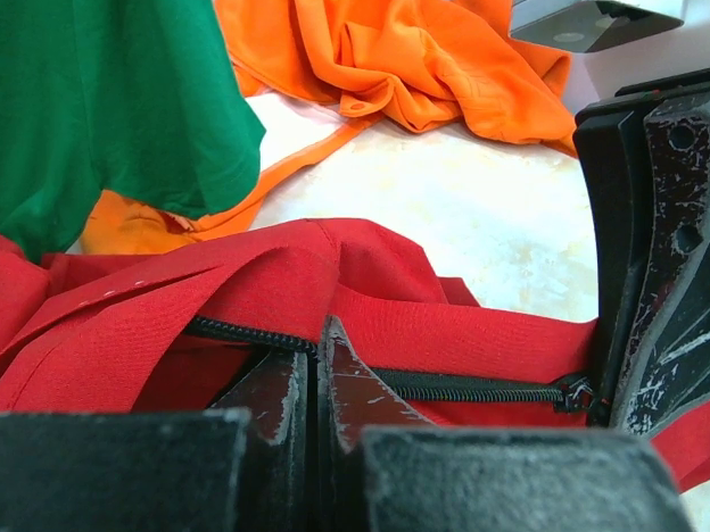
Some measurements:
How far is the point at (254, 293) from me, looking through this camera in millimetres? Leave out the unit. 119
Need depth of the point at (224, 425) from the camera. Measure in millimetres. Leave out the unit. 34
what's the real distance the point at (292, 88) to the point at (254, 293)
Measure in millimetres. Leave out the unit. 527
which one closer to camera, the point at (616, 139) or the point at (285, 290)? point at (285, 290)
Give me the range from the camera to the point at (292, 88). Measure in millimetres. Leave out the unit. 592
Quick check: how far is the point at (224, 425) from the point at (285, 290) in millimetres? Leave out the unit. 87
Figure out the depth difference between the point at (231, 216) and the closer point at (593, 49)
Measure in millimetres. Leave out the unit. 238
